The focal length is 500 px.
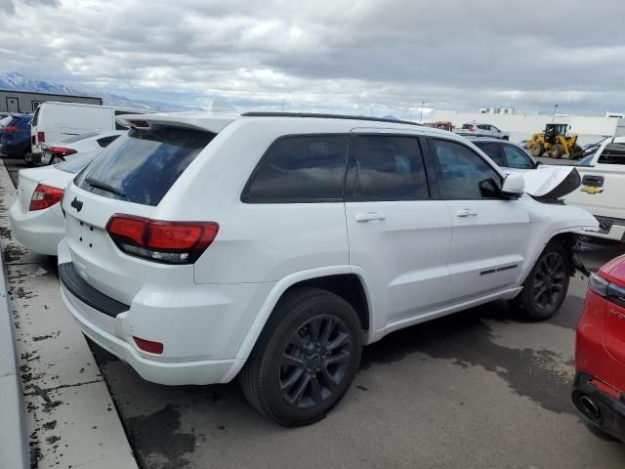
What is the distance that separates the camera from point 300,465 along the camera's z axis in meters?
2.65

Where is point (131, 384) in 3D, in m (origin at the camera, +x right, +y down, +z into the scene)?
(-1.22, 1.01, 3.35)

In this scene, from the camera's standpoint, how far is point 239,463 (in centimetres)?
264

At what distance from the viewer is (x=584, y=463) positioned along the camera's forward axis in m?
2.81

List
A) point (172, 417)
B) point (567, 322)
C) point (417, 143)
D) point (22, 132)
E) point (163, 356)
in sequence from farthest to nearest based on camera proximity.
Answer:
point (22, 132) → point (567, 322) → point (417, 143) → point (172, 417) → point (163, 356)

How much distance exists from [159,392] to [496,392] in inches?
91.9

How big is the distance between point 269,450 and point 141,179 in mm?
1665

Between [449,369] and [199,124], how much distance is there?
8.53 ft

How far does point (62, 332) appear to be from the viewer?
3984mm

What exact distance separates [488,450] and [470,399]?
572mm

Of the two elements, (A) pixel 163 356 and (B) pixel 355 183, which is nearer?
(A) pixel 163 356

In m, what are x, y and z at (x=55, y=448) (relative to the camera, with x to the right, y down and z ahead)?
(-1.37, 1.14, 2.64)

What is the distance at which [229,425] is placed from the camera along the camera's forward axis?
2.98 m

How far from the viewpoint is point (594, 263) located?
750 centimetres

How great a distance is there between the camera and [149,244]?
2406 mm

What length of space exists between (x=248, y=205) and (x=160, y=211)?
443mm

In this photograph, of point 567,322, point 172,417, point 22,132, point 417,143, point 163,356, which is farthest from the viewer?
point 22,132

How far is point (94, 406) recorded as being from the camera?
3.03 metres

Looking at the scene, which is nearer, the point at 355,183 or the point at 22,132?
the point at 355,183

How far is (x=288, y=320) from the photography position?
2738 millimetres

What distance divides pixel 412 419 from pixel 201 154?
206 centimetres

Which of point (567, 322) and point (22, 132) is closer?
point (567, 322)

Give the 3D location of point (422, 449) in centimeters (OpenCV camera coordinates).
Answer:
(63, 123, 283)
